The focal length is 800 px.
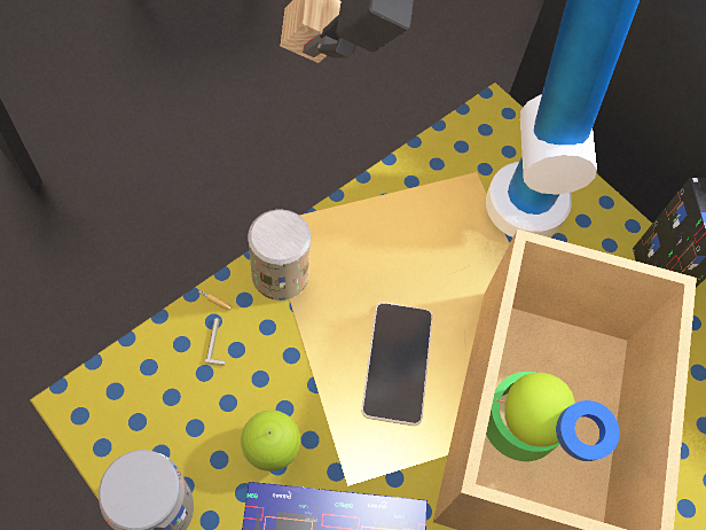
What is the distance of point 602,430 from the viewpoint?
851 mm

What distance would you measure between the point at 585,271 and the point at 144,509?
1.765 feet

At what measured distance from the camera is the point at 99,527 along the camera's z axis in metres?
1.749

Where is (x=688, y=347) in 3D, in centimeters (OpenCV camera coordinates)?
(35.0, 8.6, 84.8)

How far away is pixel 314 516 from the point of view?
0.696 m

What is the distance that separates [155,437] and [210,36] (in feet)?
5.648

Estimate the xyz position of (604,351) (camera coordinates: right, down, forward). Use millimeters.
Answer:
(317, 109, 1021)

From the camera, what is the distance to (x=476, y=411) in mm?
816

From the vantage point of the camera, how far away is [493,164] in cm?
114.3

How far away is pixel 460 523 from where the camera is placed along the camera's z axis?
881mm

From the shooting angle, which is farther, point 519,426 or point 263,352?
point 263,352

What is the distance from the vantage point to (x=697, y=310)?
3.481 ft

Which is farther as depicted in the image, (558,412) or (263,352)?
(263,352)

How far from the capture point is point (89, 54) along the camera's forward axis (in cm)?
233.6

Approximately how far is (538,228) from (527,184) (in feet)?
0.329

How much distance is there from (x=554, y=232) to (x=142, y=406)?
0.578 metres

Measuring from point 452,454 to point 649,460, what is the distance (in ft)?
0.682

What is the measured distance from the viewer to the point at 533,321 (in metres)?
1.033

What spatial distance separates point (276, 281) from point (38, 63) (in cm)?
168.0

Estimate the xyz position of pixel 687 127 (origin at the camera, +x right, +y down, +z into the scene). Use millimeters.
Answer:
(441, -181, 1070)
